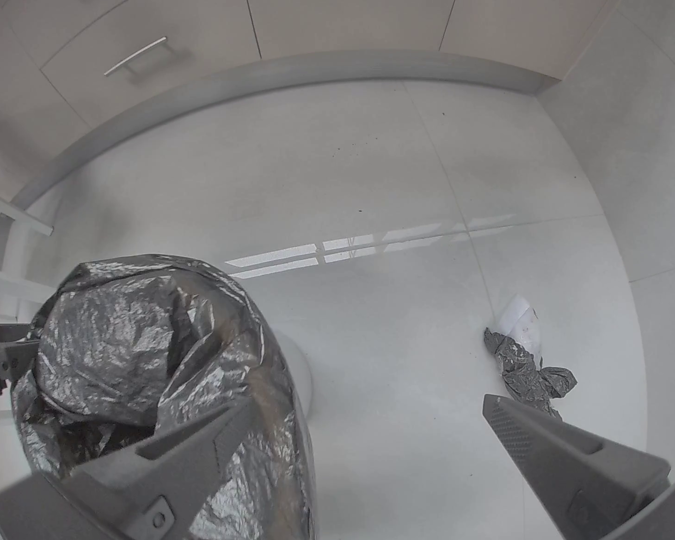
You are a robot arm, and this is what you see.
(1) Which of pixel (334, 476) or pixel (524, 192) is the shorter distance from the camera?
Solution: It's pixel (334, 476).
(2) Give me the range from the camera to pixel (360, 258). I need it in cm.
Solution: Pixel (360, 258) sits about 38.5 centimeters away.
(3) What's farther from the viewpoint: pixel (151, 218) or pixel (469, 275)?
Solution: pixel (151, 218)
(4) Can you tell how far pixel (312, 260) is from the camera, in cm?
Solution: Its depth is about 38.7 centimeters.
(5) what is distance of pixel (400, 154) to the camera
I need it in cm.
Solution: Somewhere near 44.1 centimeters.
